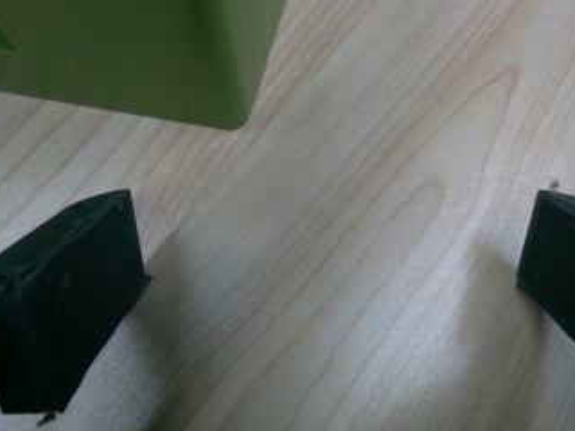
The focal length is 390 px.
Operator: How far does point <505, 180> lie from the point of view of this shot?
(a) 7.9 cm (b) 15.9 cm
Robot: a
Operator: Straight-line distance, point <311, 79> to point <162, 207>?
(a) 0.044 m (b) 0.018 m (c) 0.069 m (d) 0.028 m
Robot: a
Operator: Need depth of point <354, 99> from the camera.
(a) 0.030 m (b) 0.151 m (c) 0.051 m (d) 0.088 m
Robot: d
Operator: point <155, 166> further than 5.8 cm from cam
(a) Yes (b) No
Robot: a
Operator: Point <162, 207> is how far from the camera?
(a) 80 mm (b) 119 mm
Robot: a
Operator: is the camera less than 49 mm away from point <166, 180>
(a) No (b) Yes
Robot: a
